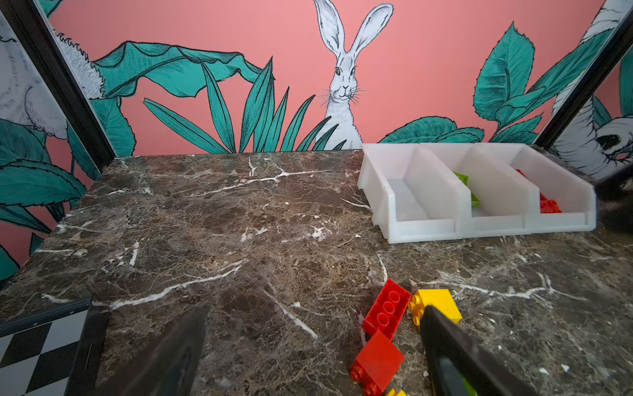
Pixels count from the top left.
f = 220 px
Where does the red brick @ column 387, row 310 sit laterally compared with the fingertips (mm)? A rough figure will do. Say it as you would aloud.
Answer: ninety-one millimetres right
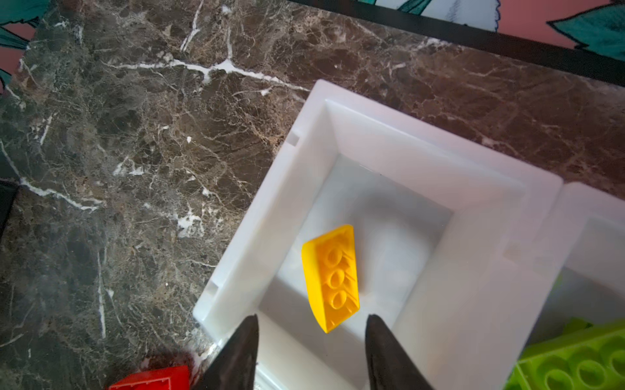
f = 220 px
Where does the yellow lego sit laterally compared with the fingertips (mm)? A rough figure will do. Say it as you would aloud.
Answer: fourteen millimetres right
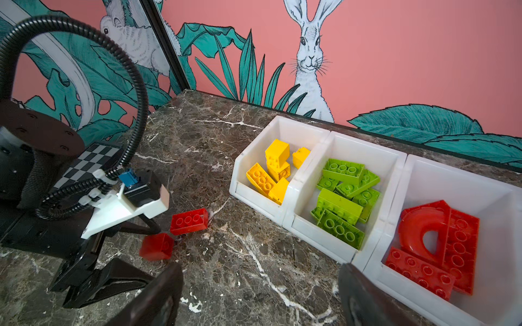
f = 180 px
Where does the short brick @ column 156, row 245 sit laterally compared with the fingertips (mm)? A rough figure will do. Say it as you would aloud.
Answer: one hundred seventy-three millimetres left
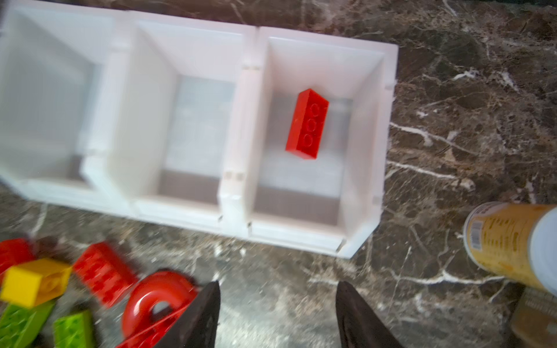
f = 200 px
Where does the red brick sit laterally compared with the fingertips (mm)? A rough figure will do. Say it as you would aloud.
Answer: thirty-one millimetres right
